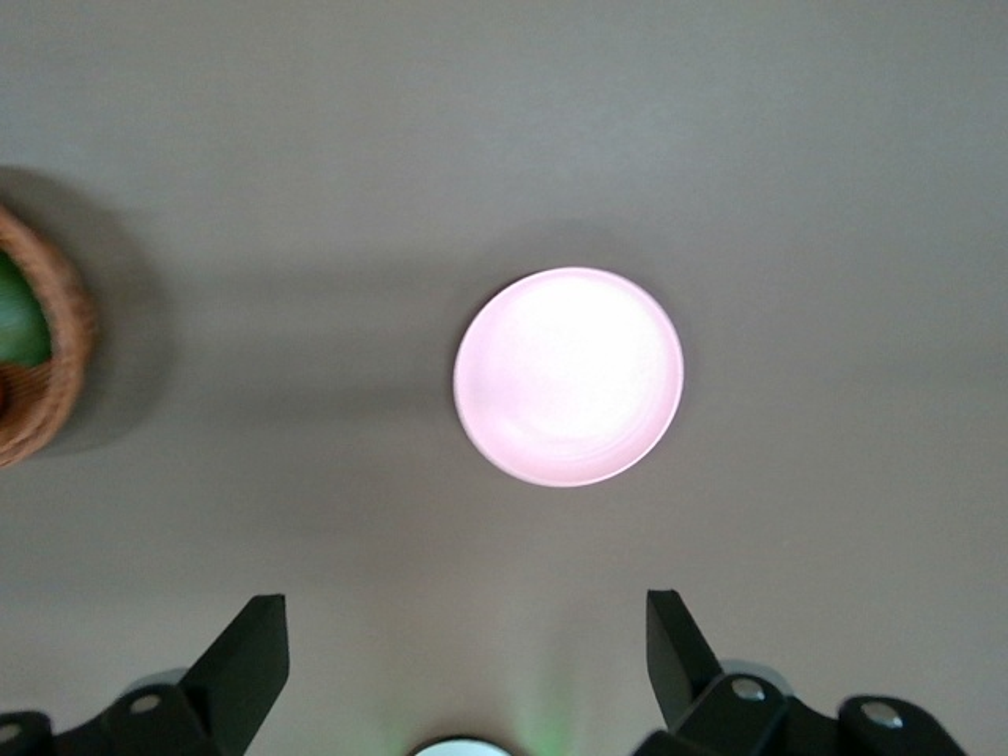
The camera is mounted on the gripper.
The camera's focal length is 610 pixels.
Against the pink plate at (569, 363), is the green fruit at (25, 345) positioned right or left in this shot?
Left.

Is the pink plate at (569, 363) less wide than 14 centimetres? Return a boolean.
False

